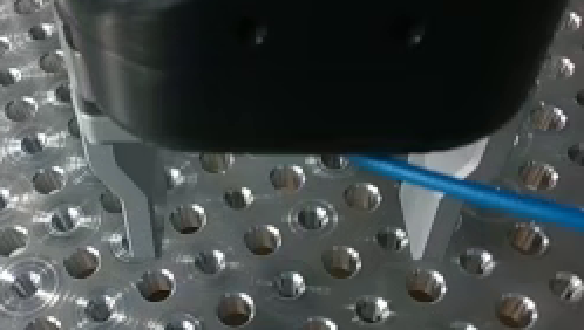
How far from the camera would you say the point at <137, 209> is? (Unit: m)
0.151 m.
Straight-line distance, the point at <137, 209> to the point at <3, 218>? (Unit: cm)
4.9 cm.
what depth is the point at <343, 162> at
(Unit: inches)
7.5 in.
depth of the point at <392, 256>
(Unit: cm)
17.3 cm.
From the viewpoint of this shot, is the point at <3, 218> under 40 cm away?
Yes.
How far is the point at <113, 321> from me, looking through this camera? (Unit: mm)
162 mm.
